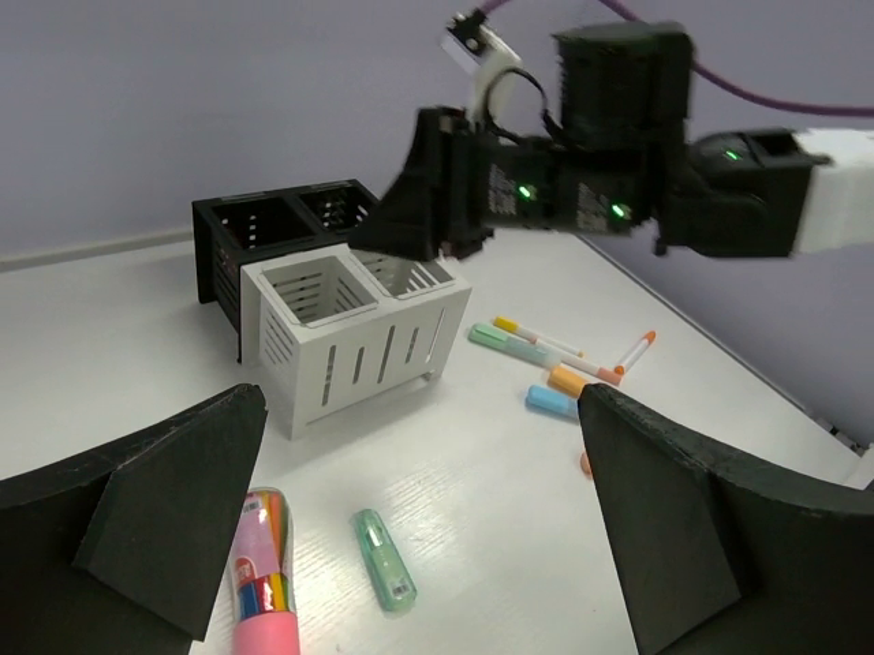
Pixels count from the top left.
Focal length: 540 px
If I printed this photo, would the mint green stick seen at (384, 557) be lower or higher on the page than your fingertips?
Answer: lower
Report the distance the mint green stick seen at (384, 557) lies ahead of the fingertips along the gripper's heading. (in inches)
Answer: 2.0 in
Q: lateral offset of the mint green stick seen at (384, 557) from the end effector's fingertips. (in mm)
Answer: left by 40 mm
